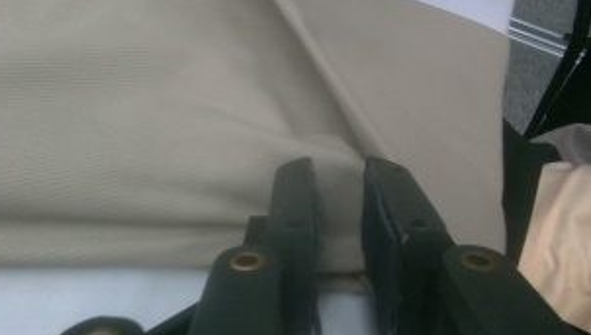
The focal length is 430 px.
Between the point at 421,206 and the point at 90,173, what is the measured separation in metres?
0.072

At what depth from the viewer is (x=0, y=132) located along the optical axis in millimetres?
95

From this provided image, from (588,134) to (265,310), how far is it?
388 millimetres

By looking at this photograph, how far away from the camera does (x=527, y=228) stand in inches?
8.50

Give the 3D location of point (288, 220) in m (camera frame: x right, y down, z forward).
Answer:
(-0.001, 0.010, 0.078)

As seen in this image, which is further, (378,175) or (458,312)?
(378,175)

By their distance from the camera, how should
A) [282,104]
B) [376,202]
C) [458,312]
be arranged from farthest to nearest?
[282,104], [376,202], [458,312]

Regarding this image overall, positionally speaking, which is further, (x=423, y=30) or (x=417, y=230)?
(x=423, y=30)

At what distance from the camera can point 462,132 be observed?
125 mm

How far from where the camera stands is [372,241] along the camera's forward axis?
8.7 centimetres

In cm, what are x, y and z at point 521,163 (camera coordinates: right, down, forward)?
(13.0, -0.2, 24.3)

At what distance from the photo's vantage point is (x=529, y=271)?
8.24 inches

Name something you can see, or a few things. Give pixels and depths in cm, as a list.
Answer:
- cloth (126,81): 10.9 cm

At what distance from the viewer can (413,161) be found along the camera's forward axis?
0.384 ft

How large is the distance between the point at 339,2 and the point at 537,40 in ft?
4.467

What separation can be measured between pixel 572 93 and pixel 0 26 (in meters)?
0.418

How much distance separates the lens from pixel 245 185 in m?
0.102

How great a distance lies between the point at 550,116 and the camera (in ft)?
1.327
